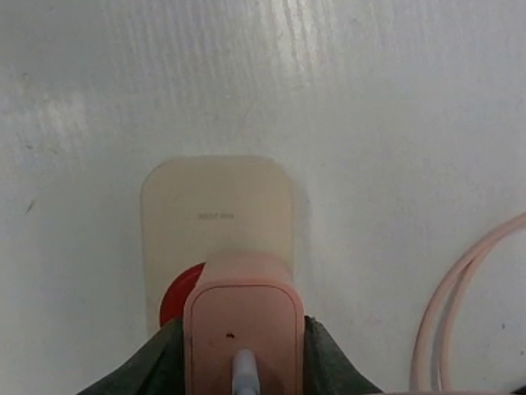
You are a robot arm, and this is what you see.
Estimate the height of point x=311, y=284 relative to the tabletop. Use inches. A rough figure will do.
0 inches
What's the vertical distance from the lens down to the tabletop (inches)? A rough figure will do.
8 inches
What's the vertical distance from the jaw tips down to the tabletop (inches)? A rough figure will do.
2 inches
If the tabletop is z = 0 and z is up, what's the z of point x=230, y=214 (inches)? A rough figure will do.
1 inch
